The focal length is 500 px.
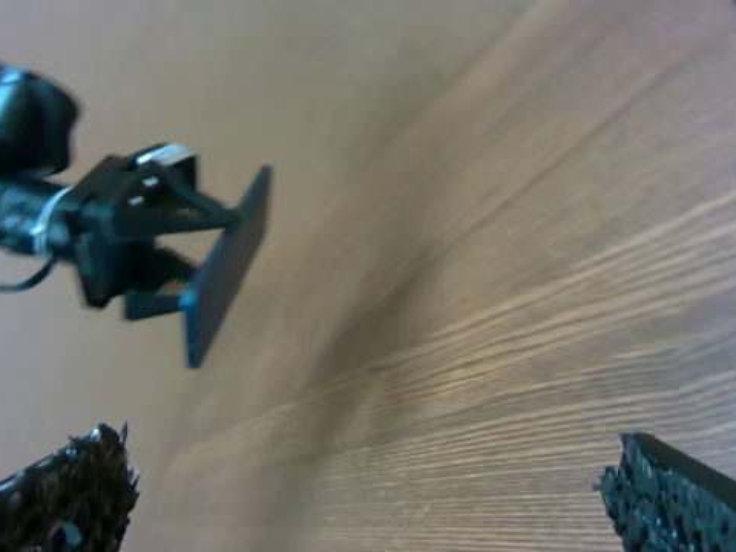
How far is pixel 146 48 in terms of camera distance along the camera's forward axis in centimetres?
69.9

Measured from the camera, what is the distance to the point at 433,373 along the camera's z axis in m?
0.38

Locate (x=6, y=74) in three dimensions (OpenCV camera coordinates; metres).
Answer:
(-0.254, -0.142, 0.353)

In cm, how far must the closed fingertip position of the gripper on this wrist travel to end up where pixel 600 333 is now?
21.5

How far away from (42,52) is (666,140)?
84.5 centimetres

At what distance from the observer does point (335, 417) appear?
47.7cm

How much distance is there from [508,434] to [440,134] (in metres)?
0.39

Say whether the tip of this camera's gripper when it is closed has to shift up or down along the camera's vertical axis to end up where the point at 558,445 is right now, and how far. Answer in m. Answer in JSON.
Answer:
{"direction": "down", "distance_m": 0.055}

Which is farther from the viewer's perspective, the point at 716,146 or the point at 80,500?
the point at 716,146

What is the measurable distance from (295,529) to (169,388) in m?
0.67

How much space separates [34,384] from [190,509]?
422mm

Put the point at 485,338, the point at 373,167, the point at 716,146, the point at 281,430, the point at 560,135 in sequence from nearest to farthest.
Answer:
the point at 716,146 < the point at 485,338 < the point at 560,135 < the point at 281,430 < the point at 373,167

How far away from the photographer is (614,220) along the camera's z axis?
297 mm

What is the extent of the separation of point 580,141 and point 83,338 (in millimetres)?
949

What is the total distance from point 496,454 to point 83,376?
899 mm

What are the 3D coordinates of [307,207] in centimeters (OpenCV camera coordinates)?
(-10.8, -12.2, 89.5)

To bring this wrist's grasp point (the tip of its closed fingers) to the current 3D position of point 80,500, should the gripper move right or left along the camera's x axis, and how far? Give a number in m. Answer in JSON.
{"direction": "left", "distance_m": 0.047}

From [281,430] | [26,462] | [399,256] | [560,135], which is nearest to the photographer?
[560,135]

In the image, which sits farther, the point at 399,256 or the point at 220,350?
the point at 220,350

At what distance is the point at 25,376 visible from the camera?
35.46 inches

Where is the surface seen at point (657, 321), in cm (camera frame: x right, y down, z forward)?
(14.5, 2.3, 24.4)

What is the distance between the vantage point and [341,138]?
2.479ft

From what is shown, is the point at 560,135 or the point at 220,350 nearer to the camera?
the point at 560,135

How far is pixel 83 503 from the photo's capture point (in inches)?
3.14

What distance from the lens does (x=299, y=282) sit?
0.77m

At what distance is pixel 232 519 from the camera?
0.57 m

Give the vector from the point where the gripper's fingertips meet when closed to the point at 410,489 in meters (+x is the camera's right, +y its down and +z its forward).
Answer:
(0.027, 0.112, 0.246)
